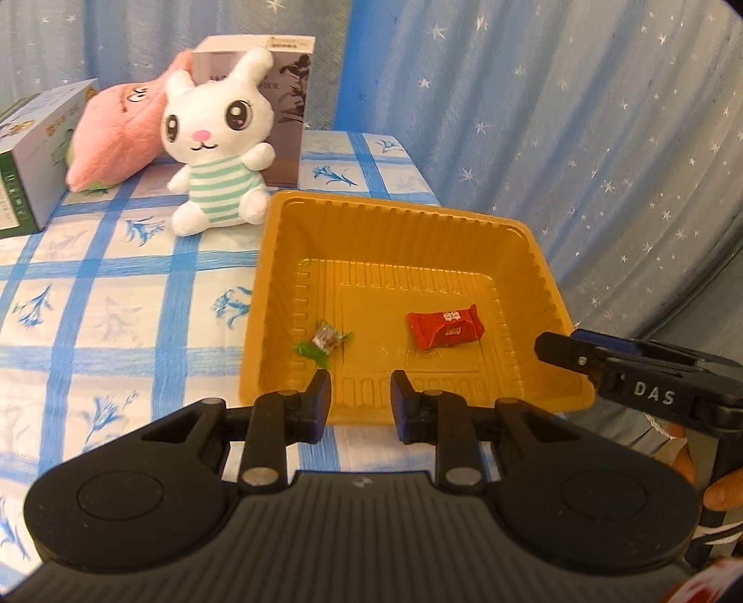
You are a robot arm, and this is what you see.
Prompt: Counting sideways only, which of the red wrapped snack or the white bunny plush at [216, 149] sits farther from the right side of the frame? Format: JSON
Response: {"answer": "the white bunny plush"}

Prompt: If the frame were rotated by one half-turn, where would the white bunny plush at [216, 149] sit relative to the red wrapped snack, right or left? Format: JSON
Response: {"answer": "right"}

